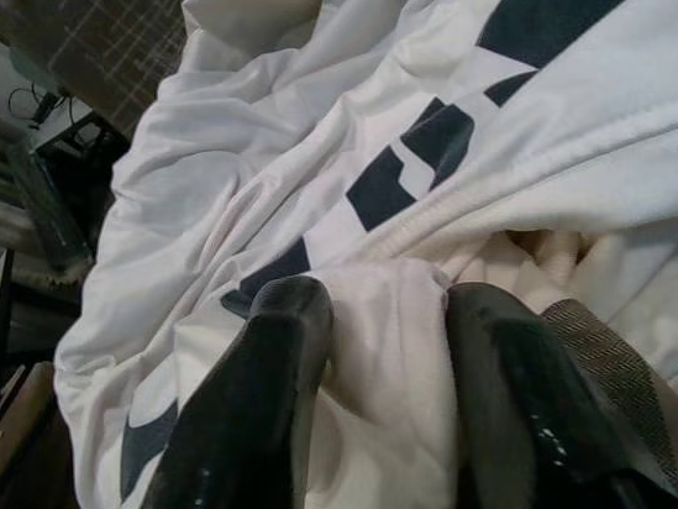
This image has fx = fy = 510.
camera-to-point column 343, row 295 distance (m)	0.110
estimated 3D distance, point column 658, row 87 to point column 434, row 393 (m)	0.071
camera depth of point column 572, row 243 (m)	0.118
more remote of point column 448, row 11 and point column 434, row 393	point column 448, row 11
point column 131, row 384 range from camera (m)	0.241
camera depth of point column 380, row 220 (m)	0.178
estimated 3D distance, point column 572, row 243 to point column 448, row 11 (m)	0.155
